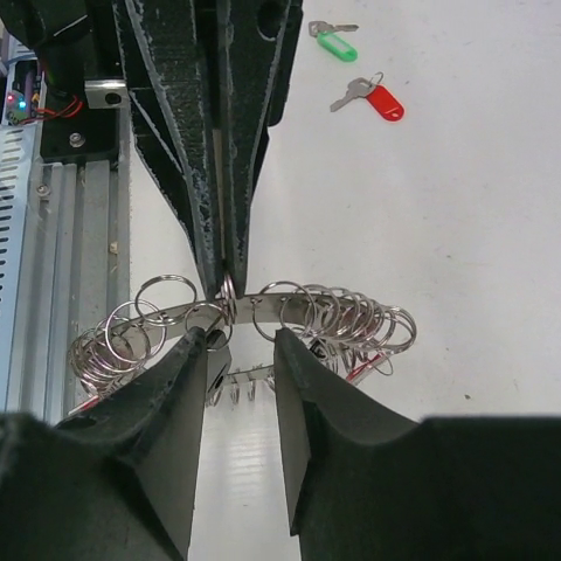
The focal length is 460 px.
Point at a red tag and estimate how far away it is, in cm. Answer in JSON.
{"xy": [381, 99], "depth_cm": 43.0}
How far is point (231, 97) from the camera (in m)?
0.127
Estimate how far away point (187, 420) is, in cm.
9.5
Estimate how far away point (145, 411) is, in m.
0.080
